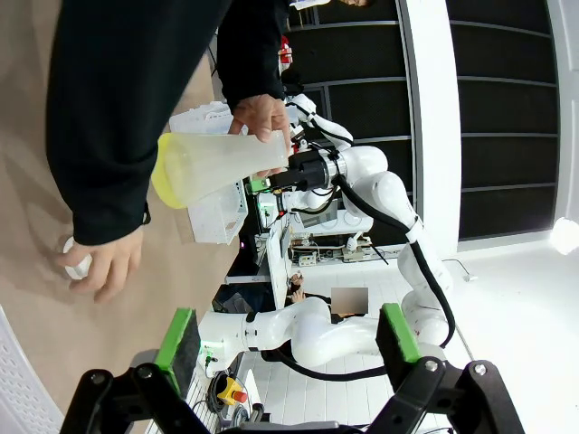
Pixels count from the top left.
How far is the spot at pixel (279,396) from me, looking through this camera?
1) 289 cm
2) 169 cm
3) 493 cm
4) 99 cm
1
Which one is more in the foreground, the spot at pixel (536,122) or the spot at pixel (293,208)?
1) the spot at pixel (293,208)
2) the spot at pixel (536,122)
1
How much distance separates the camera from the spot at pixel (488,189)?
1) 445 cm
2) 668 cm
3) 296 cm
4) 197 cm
1
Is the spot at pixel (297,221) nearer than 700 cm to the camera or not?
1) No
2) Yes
2
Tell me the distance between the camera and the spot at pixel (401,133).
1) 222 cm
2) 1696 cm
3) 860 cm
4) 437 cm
4
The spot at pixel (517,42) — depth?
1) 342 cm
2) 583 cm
1
